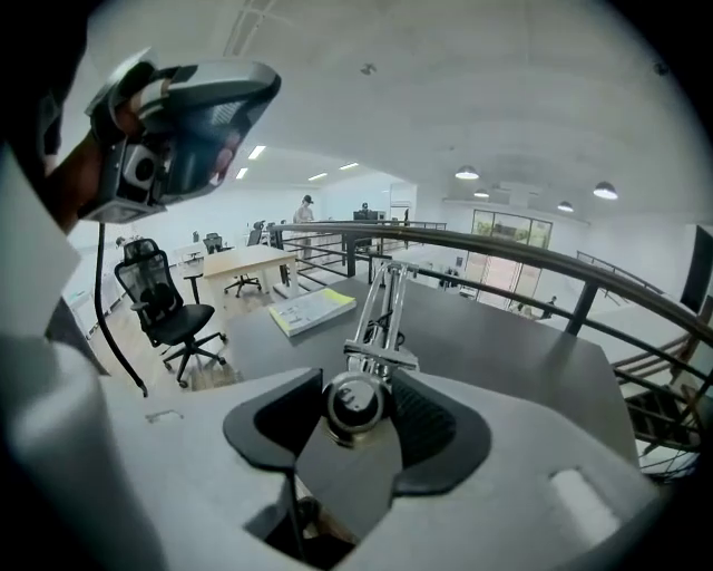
Question: Which would the camera see as farther away: the spot at pixel (347, 144) or the spot at pixel (269, 258)?
Answer: the spot at pixel (347, 144)

Question: What is the depth value of the spot at pixel (448, 204)?
Answer: roughly 621.5 cm

Question: how about the spot at pixel (259, 371), is it farther than 10 cm from the camera
Answer: yes

Question: How far does the spot at pixel (347, 144) sit from the spot at pixel (283, 323)?
Answer: roughly 315.9 cm

Question: what depth is the spot at pixel (283, 323) at
Answer: roughly 48.2 cm

